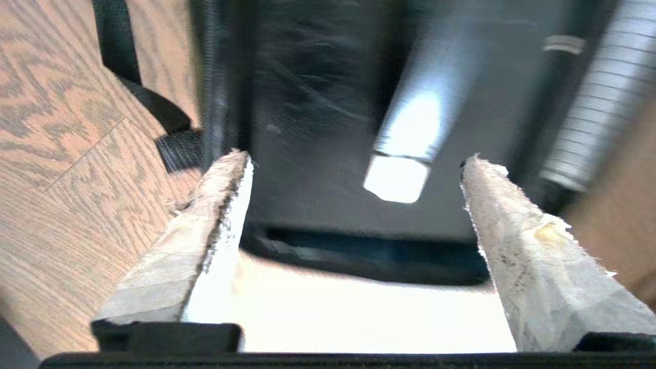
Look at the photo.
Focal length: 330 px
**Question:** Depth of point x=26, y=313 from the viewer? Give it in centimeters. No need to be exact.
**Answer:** 41 centimeters

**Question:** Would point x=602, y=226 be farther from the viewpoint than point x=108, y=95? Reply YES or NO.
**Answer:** YES

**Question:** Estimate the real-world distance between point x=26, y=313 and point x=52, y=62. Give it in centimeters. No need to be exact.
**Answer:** 33 centimeters

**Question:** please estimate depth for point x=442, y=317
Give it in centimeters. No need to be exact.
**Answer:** 47 centimeters

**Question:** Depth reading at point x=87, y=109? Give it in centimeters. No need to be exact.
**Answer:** 31 centimeters

